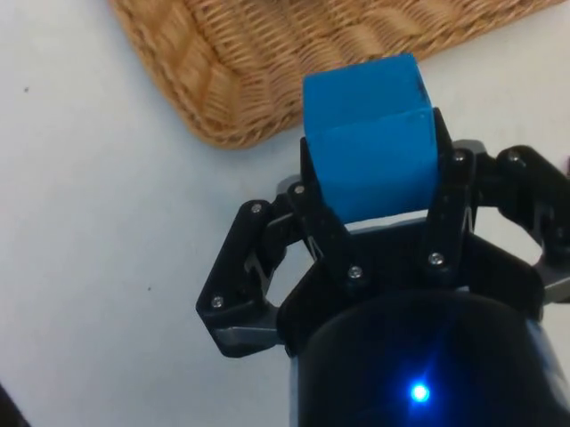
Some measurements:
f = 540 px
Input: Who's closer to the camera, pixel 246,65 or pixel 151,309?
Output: pixel 246,65
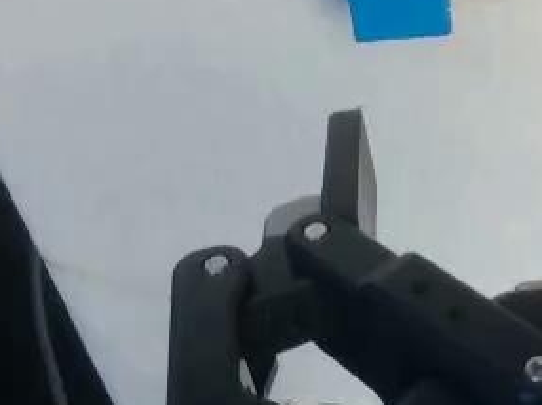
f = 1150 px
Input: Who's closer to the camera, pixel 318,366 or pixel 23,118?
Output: pixel 23,118
